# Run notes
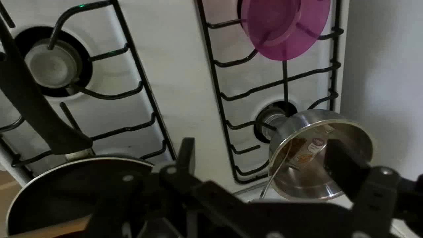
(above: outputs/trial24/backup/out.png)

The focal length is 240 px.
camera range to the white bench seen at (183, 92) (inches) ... 16
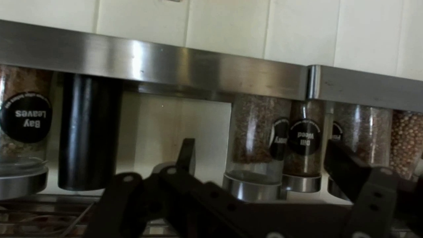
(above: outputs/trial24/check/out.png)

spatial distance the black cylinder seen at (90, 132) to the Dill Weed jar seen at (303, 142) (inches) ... 7
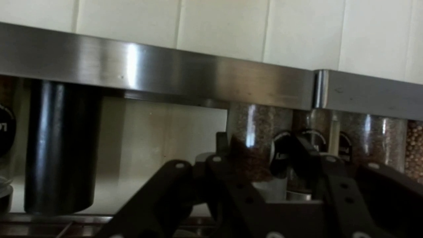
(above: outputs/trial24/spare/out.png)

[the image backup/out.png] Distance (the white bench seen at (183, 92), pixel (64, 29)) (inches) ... 7
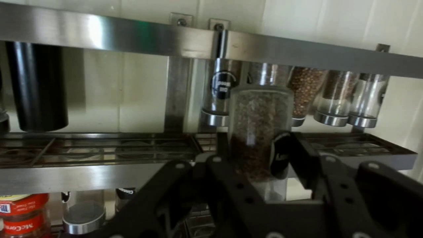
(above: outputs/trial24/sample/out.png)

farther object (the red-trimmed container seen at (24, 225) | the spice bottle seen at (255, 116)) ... red-trimmed container
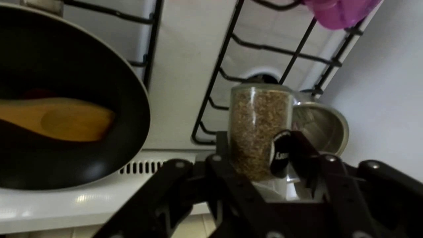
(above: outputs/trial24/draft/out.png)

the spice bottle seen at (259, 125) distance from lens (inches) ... 6
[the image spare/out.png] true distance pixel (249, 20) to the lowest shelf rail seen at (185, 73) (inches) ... 5
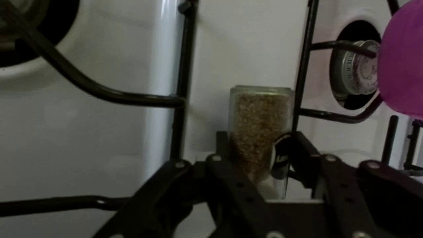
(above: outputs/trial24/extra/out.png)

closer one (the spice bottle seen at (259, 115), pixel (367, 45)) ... spice bottle seen at (259, 115)
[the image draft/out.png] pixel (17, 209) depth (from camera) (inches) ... 14
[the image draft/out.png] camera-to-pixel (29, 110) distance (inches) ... 11
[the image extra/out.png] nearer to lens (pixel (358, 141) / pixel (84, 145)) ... pixel (84, 145)
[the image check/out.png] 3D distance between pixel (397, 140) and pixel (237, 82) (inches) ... 7
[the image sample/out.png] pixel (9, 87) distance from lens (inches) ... 9
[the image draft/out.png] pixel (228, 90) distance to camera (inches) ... 17
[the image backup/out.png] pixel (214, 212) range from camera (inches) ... 3
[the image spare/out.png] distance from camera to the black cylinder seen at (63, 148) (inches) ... 6
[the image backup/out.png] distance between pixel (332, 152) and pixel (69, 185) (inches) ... 14
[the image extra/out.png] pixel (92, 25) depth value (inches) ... 6
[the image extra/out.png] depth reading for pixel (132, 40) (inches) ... 7
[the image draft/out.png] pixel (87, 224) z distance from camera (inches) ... 16
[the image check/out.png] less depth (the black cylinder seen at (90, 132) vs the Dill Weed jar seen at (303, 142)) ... black cylinder
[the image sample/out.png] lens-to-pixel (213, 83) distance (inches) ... 10
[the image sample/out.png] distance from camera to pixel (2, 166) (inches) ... 8
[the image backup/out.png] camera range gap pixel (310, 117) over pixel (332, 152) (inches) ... 8
